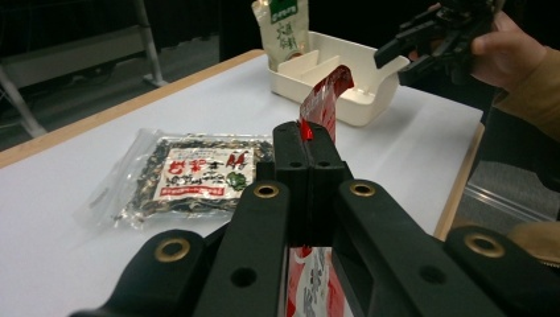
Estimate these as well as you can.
Between pixel (202,44) and pixel (29,21), the greater distance from the camera belongs to pixel (202,44).
Between the white divided tray at (357,110) and pixel (16,262), the greater distance from the camera belongs to the white divided tray at (357,110).
Between pixel (408,35) and pixel (105,252), the greater distance from the camera belongs to pixel (408,35).
